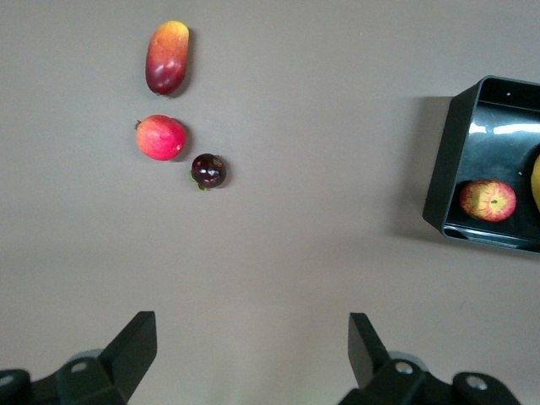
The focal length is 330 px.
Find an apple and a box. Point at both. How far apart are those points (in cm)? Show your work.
Apple: pixel (486, 198), depth ~ 51.9 cm
Box: pixel (490, 141), depth ~ 56.7 cm
Offset in the image plane ~ 10.9 cm
Depth offset = 56.7 - 51.9 = 4.8 cm
Total distance = sqrt(offset in the image plane**2 + depth offset**2) = sqrt(10.9**2 + 4.8**2) = 11.9 cm
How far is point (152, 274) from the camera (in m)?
0.643
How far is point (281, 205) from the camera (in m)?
0.608
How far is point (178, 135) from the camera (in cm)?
55.3
